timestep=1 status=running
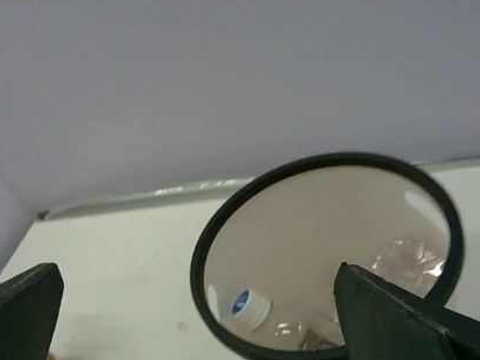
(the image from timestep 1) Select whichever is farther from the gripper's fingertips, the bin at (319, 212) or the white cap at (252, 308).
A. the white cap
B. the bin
B

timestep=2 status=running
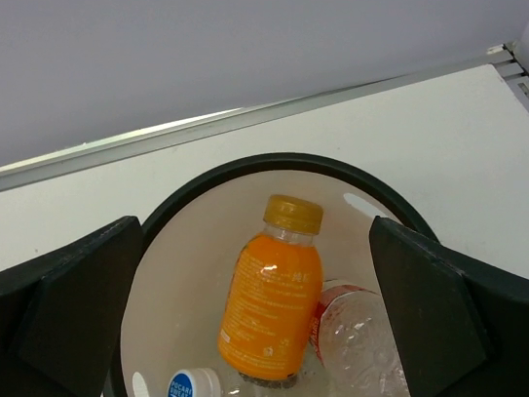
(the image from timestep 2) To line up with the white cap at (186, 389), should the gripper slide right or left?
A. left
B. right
A

